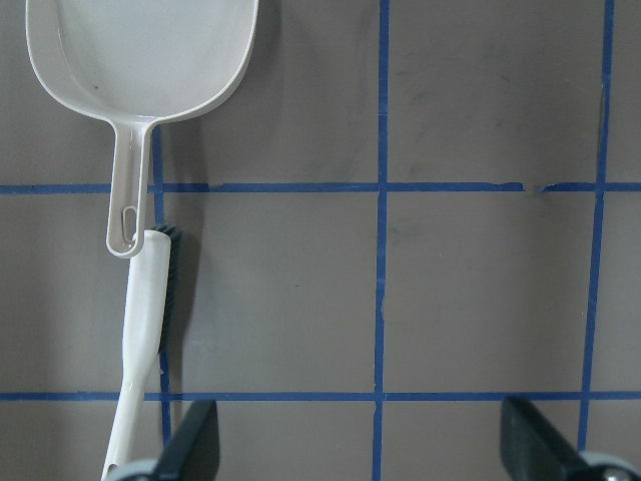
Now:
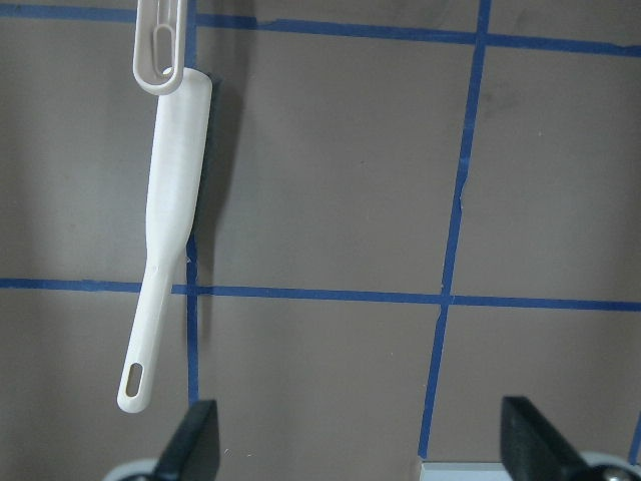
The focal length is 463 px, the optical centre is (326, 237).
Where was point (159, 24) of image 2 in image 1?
[127, 206]
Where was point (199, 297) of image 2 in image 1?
[172, 402]
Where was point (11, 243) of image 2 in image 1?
[22, 363]
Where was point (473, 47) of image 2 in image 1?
[377, 193]
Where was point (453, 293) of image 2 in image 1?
[385, 390]
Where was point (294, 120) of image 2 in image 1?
[241, 257]
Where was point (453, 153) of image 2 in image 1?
[371, 275]
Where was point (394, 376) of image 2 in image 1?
[341, 467]
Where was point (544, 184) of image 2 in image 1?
[450, 296]
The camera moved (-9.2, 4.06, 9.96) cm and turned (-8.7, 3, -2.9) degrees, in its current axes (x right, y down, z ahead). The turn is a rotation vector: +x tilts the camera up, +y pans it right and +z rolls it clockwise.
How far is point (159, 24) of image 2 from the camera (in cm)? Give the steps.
In image 1: (127, 206)
Lens distortion: small
Without the rotation = (127, 206) rotated by (8.7, -3, 2.9) degrees = (96, 121)
Shift in y = 121 - 24 = 97 px
Pixels from centre = 121 - 237 = -116 px
Depth = (focal length × move down - pixels from centre × move ahead) / shift = (463 × 4.06 - (-116) × 9.96) / 97 = (1879.78 - (-1155.36)) / 97 = 3035.14 / 97 = 31.3 cm
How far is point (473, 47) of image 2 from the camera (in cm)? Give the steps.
In image 1: (377, 193)
Lens distortion: small
Without the rotation = (377, 193) rotated by (8.7, -3, 2.9) degrees = (358, 123)
Shift in x = 358 - 473 = -115 px
Pixels from centre = 358 - 326 = 32 px
Depth = (focal length × move right - pixels from centre × move ahead) / shift = (463 × (-9.2) - 32 × 9.96) / (-115) = (-4259.6 - 318.72) / (-115) = -4578.32 / (-115) = 39.8 cm
